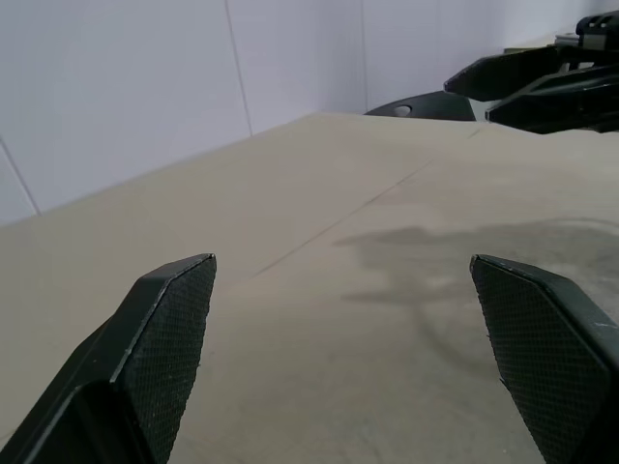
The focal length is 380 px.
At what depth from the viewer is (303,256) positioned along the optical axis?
13.11 inches

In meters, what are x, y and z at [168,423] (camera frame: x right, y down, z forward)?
(-0.027, 0.036, 0.072)

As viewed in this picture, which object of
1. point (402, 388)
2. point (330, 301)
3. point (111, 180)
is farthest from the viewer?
point (111, 180)

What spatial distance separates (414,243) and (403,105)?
2.433ft

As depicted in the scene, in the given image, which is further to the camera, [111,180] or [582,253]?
[111,180]

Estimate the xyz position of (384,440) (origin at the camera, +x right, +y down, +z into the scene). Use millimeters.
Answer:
(36, 99, 180)

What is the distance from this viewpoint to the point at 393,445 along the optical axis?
0.581 feet

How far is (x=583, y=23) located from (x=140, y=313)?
10.71 inches

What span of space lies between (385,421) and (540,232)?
0.729 ft

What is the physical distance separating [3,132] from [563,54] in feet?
1.97

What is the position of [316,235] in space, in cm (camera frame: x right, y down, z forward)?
(0.6, 0.2, 36.4)

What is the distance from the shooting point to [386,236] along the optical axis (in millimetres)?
344

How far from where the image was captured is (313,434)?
0.19 metres

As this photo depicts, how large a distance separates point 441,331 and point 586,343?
0.18 m

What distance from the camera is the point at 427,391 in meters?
0.20

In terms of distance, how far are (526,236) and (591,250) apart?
0.05 metres

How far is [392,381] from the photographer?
0.680 feet

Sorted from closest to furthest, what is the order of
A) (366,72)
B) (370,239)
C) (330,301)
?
(330,301), (370,239), (366,72)

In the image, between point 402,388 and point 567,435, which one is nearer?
point 567,435

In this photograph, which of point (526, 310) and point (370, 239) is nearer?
point (526, 310)

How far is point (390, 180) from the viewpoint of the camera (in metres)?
0.46

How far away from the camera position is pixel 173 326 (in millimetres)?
76

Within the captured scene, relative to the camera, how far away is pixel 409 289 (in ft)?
0.90
